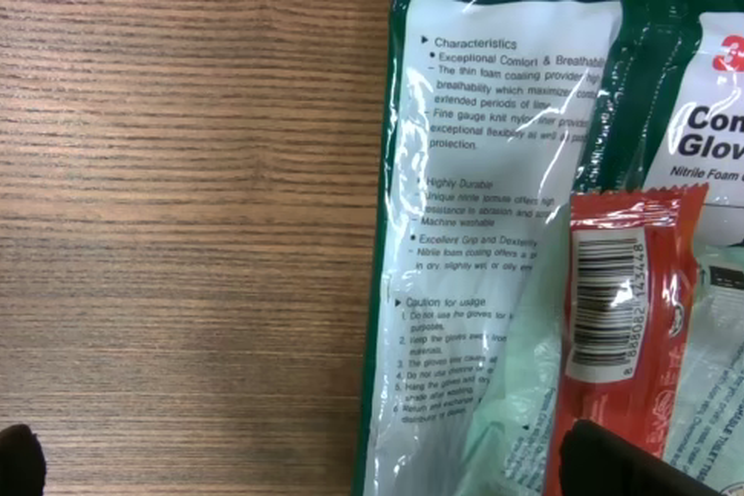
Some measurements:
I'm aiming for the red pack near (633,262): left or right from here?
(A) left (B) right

(B) right

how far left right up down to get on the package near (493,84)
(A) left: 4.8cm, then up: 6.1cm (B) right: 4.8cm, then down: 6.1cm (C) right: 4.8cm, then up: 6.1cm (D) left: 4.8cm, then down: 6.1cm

(C) right: 4.8cm, then up: 6.1cm

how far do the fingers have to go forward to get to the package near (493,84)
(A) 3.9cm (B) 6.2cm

(B) 6.2cm

